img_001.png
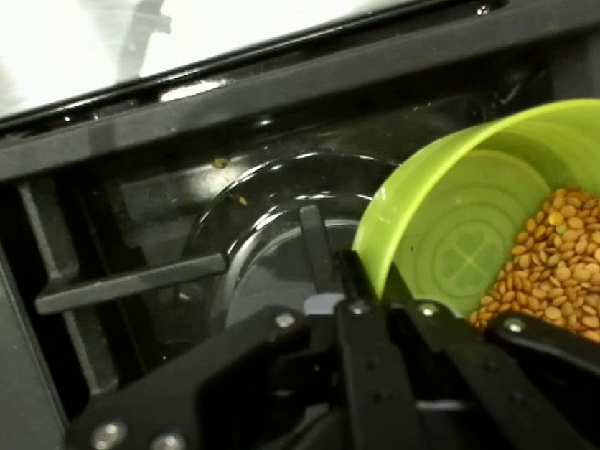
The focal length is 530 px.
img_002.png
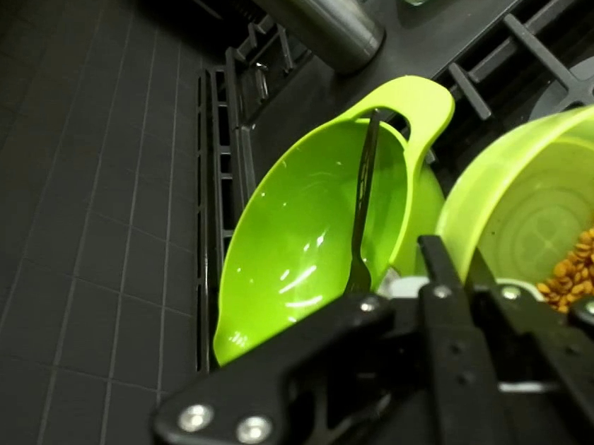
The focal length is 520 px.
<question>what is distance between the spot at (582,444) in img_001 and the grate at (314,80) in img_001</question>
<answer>155 mm.</answer>
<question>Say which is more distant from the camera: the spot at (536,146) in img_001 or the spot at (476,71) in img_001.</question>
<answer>The spot at (476,71) in img_001.</answer>
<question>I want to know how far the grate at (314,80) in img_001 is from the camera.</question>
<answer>202 mm.</answer>
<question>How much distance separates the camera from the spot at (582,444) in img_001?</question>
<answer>78 mm.</answer>
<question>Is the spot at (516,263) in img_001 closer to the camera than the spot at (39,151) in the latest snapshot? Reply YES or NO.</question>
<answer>YES.</answer>
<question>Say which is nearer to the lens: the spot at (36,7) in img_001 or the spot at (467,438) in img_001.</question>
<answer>The spot at (467,438) in img_001.</answer>
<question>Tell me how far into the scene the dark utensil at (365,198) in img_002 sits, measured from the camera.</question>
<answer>360 mm.</answer>
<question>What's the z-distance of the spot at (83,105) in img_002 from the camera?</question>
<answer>676 mm.</answer>
